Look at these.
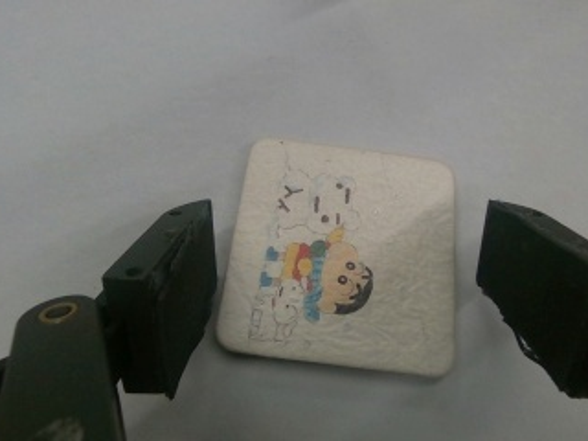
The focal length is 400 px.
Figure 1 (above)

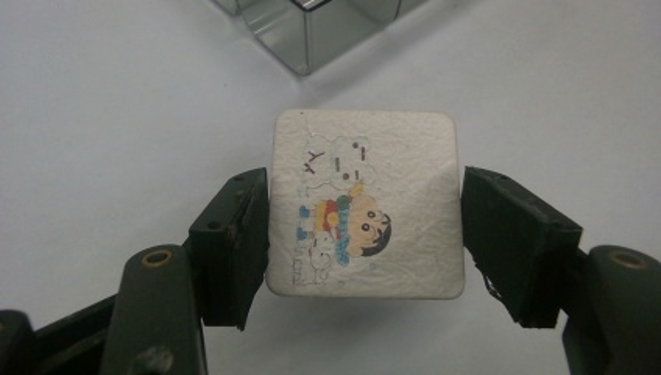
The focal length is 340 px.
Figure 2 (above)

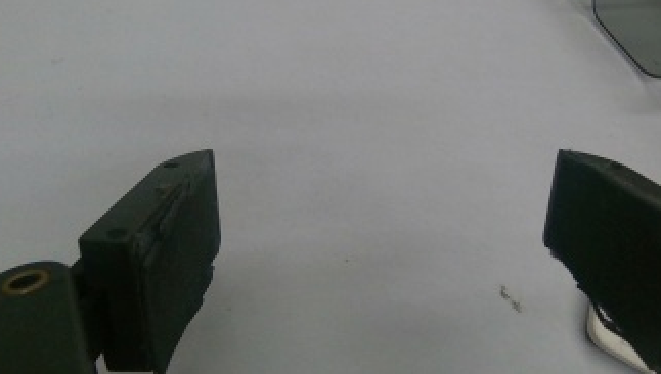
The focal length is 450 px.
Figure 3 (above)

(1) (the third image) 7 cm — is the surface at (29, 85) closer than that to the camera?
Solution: no
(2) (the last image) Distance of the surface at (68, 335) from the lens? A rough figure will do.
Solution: About 5 cm from the camera.
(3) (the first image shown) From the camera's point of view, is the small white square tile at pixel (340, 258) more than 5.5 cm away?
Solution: yes
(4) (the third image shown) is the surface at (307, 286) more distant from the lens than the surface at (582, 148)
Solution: no
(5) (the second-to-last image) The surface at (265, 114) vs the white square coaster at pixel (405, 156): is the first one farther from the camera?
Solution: yes
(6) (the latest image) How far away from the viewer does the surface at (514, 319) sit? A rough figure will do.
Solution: The camera is 13 cm from the surface at (514, 319).
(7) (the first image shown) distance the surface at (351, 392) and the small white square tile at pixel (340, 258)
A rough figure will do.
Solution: Around 3 cm, point to point.
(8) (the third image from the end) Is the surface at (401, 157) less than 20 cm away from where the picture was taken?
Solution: yes
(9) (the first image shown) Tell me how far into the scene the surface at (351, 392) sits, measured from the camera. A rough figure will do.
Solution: Estimated at 10 cm.
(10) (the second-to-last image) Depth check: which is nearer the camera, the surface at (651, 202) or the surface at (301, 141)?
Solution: Closer: the surface at (301, 141)
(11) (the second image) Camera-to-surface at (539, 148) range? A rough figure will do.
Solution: Close to 16 cm.
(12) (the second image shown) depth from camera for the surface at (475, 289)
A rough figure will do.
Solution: 13 cm.
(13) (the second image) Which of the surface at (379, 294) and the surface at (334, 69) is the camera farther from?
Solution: The surface at (334, 69).
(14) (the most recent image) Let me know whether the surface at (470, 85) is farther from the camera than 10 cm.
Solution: yes
